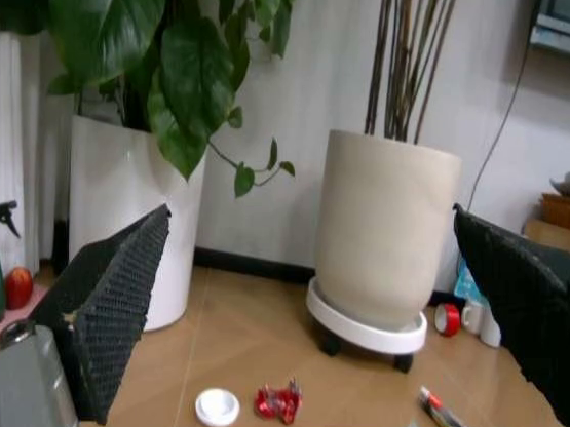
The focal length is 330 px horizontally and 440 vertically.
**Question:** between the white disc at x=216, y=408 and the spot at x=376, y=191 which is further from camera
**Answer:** The spot at x=376, y=191 sits farther back.

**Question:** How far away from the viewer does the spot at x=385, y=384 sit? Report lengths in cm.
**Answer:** Depth: 93cm.

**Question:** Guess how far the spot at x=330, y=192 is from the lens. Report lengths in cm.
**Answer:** Close to 102cm.

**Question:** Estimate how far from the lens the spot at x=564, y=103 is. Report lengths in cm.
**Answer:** I'd estimate 147cm.

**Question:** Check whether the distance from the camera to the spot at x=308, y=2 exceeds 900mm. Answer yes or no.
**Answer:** yes

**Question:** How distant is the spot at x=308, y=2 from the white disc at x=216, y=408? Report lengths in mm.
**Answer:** Close to 1126mm.

